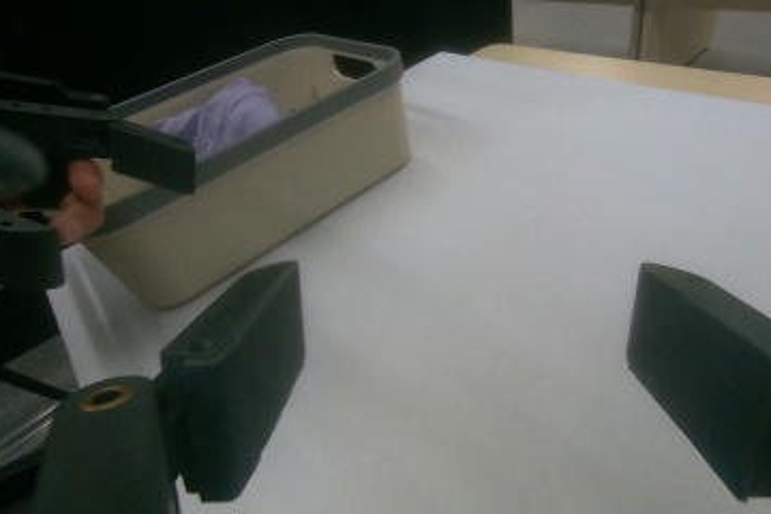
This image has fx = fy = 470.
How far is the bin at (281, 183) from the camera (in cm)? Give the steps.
Actual span ≈ 25.9 cm
Edges: (85, 245), (396, 49)
Span in pixels = √((396 − 85)² + (245 − 49)²) = 368 px
Distance = focal length × actual span ÷ span in pixels = 470 × 25.9 ÷ 368 = 33.1 cm
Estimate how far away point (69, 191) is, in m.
0.221
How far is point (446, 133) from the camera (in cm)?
43.9
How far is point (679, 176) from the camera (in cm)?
32.7
